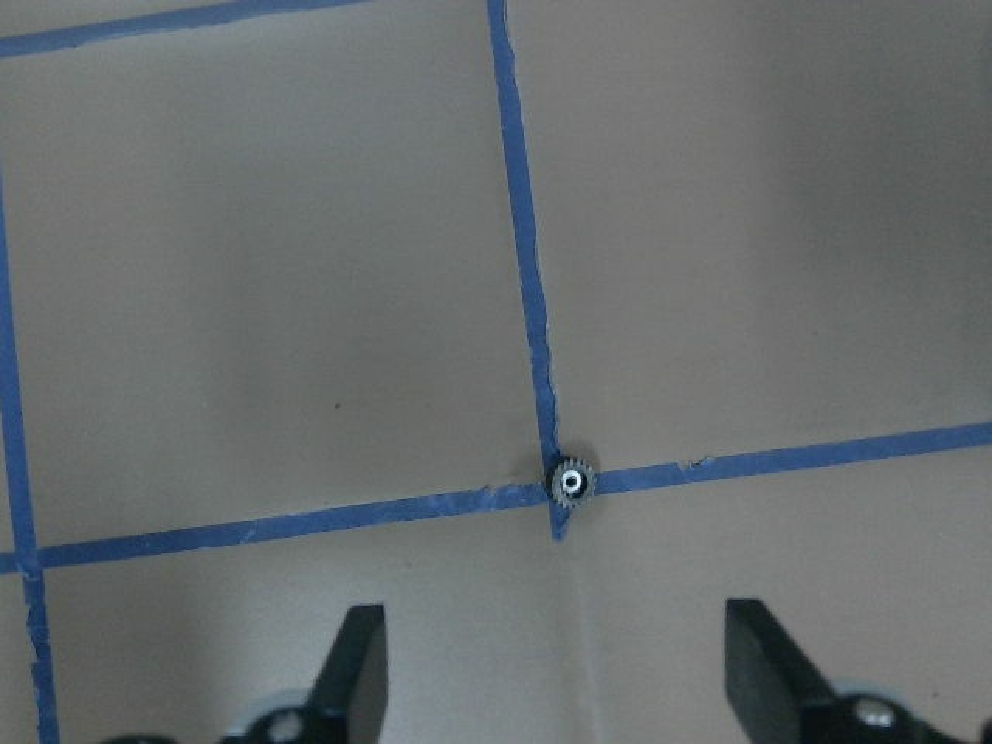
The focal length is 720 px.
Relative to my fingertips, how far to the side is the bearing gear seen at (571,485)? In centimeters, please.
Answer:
Roughly 2.0 cm to the right.
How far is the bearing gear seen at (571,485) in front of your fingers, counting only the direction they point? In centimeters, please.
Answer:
15.9 cm or so.
